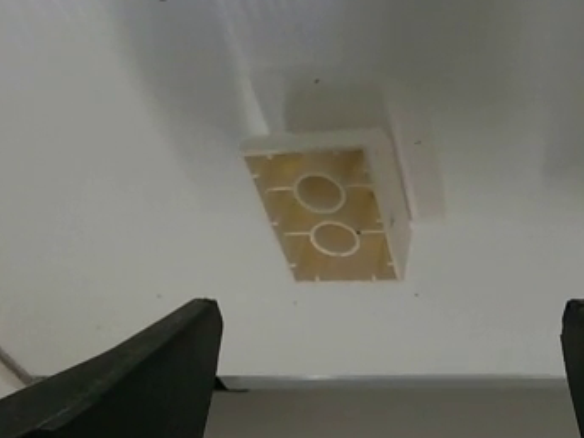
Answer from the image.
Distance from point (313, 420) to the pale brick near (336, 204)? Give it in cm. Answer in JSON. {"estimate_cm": 20.6}
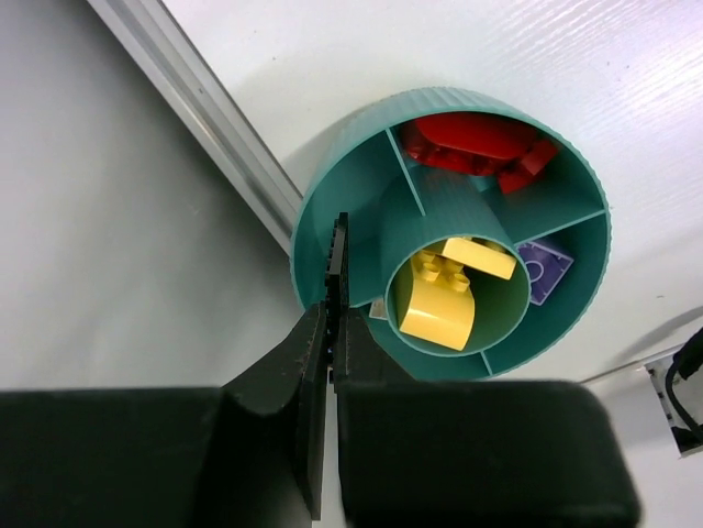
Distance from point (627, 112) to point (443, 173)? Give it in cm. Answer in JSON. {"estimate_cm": 12.4}
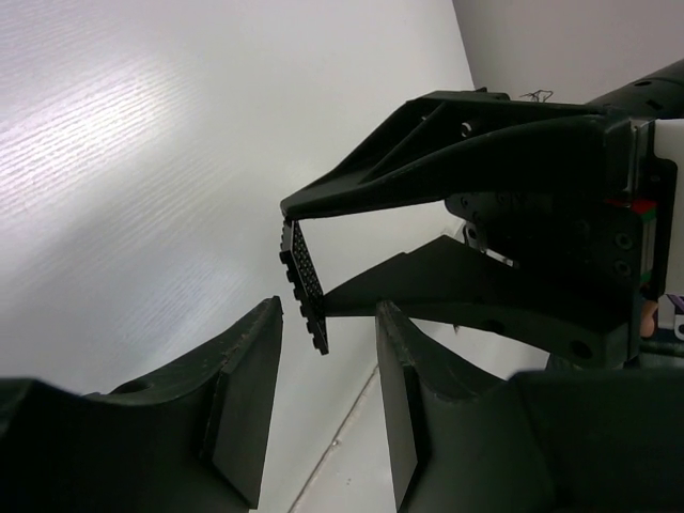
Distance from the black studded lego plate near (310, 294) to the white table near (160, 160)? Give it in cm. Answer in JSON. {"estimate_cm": 20.8}
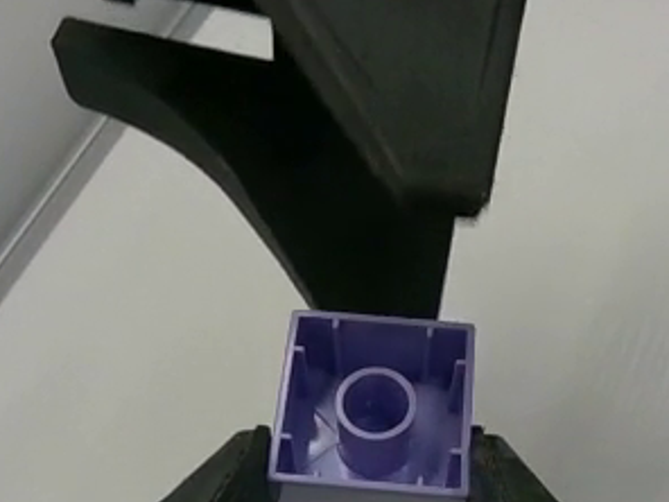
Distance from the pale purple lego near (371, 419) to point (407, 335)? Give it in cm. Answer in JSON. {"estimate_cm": 1.5}
